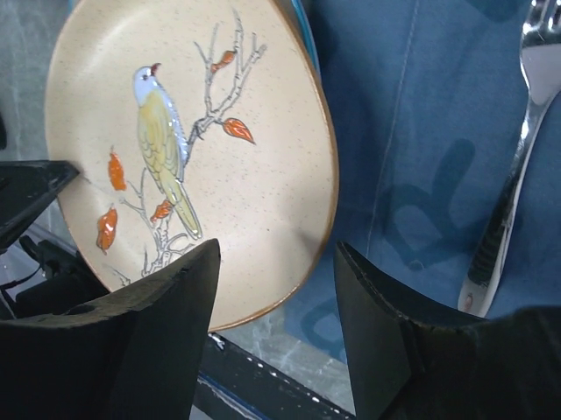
1. Which way is the tan floral plate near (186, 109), left or right of the gripper jaws? Reply in plain English.
Should be left.
2. What is the distance that the fingertips are from the metal fork? Reply in plain English.
124 millimetres away.
3. What's the depth of the tan floral plate in this frame? Reply in plain English.
It's roughly 189 millimetres from the lens.
